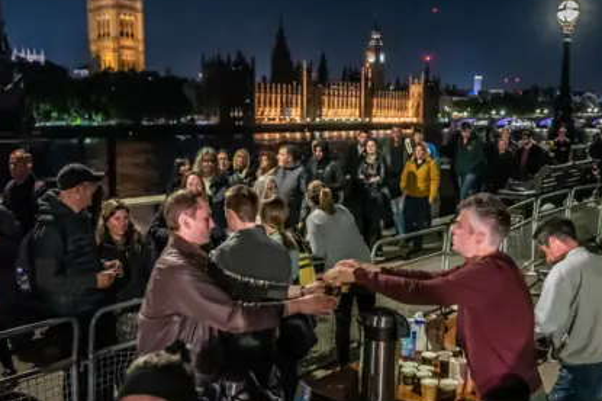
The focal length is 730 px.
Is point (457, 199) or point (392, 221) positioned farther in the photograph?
point (457, 199)

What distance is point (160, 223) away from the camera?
742 cm

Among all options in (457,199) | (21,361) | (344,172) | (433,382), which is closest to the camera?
(433,382)

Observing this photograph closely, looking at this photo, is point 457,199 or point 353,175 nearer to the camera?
point 353,175

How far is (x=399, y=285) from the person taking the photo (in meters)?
3.83

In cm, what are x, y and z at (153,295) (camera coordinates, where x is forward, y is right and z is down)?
(363, -73, 47)

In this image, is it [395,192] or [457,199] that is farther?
[457,199]

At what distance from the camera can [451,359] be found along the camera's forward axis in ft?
14.8

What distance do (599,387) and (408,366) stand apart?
113 cm

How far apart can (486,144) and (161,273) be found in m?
10.4

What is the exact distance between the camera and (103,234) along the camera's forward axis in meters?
6.04

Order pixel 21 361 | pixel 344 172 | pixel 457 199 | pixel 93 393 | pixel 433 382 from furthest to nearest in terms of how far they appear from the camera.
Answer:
pixel 457 199 → pixel 344 172 → pixel 21 361 → pixel 93 393 → pixel 433 382

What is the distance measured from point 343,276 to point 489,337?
0.94 metres

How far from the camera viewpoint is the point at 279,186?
383 inches

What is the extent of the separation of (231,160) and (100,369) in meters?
6.04

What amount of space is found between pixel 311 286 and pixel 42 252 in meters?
2.18

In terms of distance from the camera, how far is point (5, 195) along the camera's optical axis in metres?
7.81

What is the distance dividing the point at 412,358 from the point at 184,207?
190cm

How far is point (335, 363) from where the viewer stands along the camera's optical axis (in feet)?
21.9

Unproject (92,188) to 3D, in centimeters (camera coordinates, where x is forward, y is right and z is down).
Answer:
(551, -156, -9)

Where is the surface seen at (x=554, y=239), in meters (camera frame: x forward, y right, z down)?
(4.38, 1.53, 0.23)

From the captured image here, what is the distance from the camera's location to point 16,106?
554 inches

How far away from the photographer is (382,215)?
11860 mm
